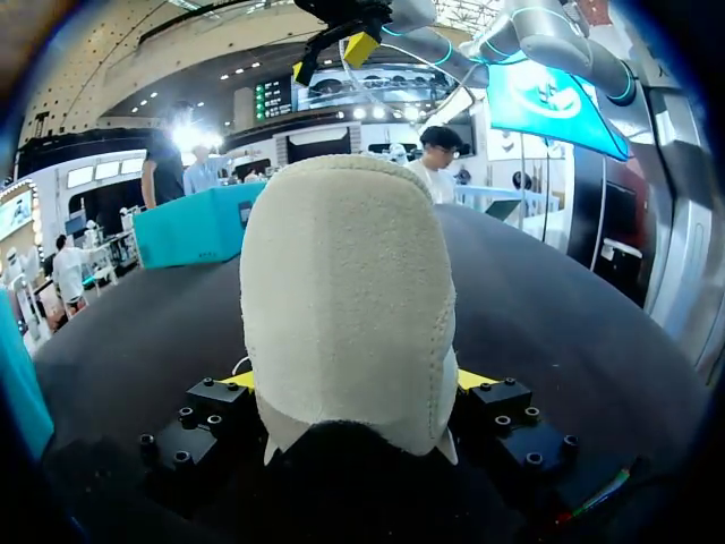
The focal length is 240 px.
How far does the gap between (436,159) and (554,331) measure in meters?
1.266

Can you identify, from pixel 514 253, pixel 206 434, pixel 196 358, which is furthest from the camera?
pixel 514 253

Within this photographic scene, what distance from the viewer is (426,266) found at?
2.14 inches

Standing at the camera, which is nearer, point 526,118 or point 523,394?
point 523,394

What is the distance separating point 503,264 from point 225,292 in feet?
1.272

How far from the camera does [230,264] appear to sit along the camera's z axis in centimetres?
38.4

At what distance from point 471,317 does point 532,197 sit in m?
2.482

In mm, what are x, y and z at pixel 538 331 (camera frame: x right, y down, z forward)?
(157, 47, 164)

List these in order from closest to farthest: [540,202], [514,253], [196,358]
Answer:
[196,358], [514,253], [540,202]

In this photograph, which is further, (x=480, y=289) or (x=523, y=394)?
(x=480, y=289)

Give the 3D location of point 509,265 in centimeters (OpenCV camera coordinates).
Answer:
(21.6, -1.7, 30.0)

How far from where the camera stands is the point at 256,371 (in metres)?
0.061

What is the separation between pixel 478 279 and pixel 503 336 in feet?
0.374

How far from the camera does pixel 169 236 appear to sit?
379 millimetres

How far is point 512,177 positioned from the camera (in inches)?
115.99

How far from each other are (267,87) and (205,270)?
254.19 inches

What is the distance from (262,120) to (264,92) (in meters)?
0.818

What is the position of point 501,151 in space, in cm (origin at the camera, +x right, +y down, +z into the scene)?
(252.3, -225.9, 331.0)

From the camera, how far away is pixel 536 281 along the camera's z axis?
0.818 ft

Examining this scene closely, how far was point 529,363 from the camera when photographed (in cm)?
13.5

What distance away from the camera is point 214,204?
0.356 metres

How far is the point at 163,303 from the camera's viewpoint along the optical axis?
25.6 cm
